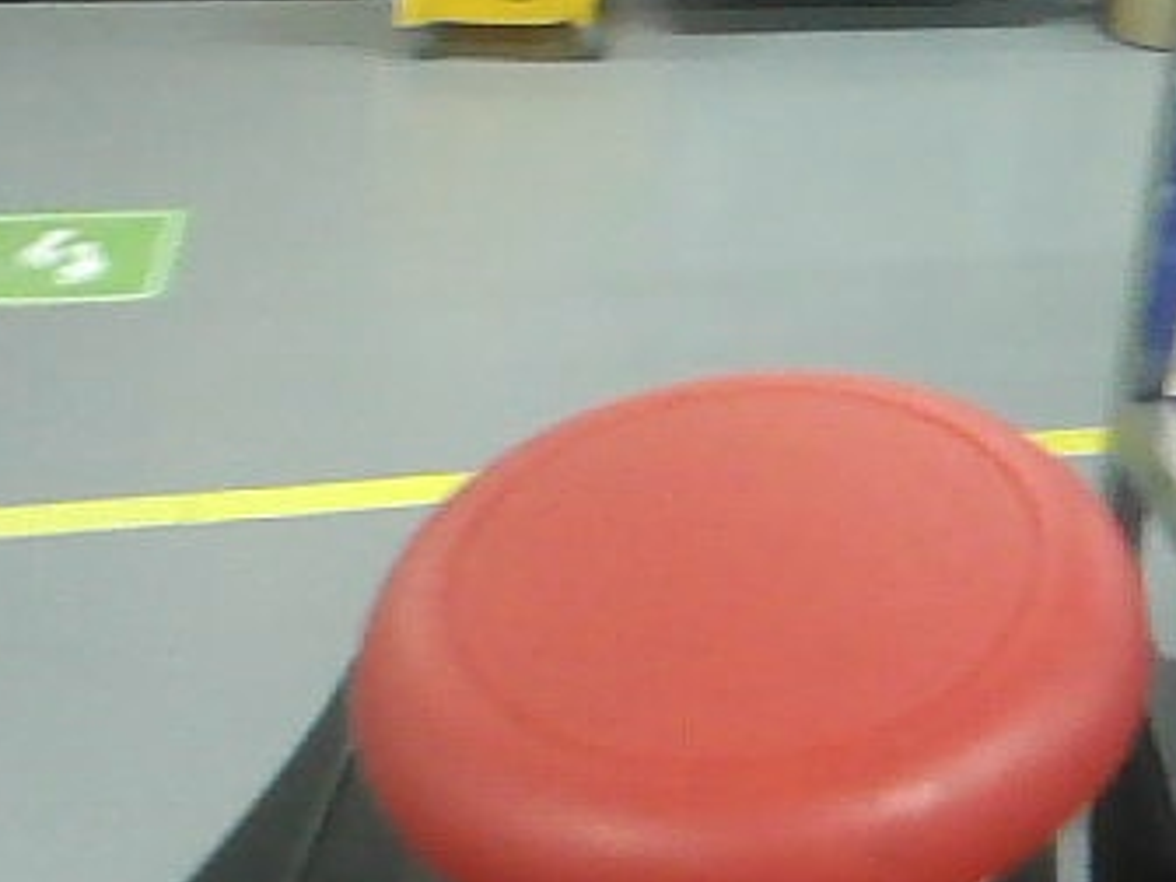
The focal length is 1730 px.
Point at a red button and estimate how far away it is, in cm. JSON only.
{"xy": [764, 659], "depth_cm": 8.6}
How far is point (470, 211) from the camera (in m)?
2.606
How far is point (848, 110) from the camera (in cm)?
305.5
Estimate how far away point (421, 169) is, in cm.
272.1
